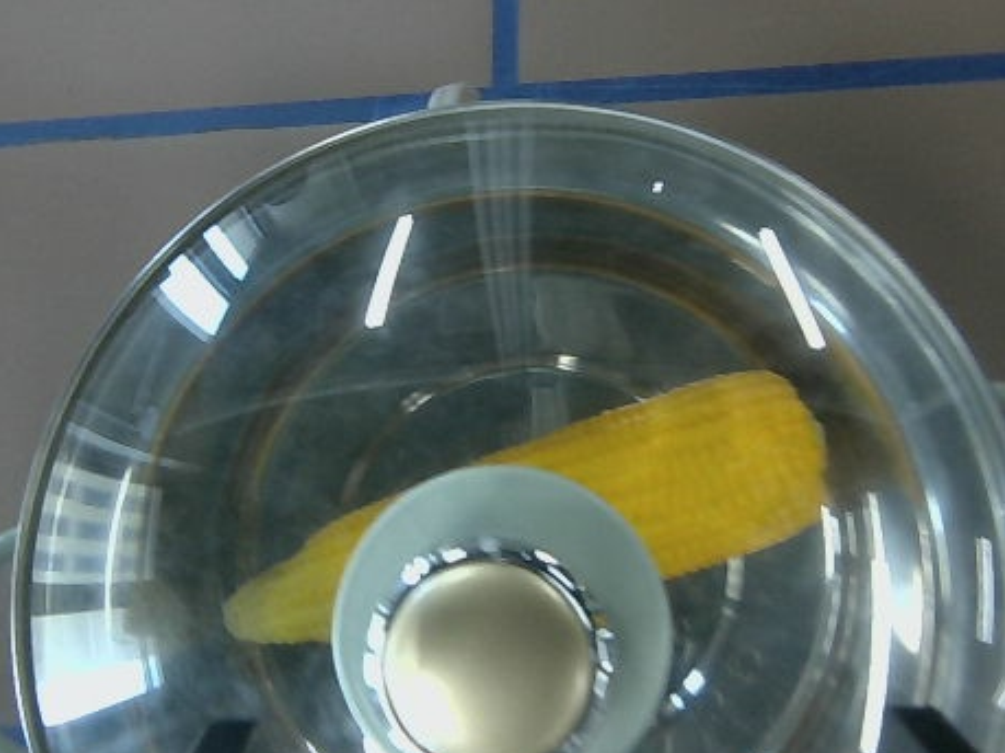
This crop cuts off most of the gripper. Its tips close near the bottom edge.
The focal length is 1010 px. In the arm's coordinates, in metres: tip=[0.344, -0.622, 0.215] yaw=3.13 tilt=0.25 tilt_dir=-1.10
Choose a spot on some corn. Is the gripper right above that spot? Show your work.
Corn: pixel (710, 465)
Spot straight below the gripper: (568, 719)
Error right in the image ~ 0.034 m
Error up in the image ~ 0.044 m
Image right, in the arm's axes = (cos(yaw), sin(yaw)) = (cos(3.13), sin(3.13)) = (-1.000, 0.012)
Image up, in the arm's axes = (-sin(yaw), cos(yaw)) = (-0.012, -1.000)
Move = error right * image right + error up * image up = 0.034 * (-1.000, 0.012) + 0.044 * (-0.012, -1.000) = (-0.035, -0.044) m
Goal = tip + move = (0.344, -0.622) + (-0.035, -0.044) = (0.309, -0.666) m
Length of the move = sqrt((-0.035)**2 + (-0.044)**2) = 0.056 m
Lined up (within 0.02 m)? 0.056 >= 0.02, so no
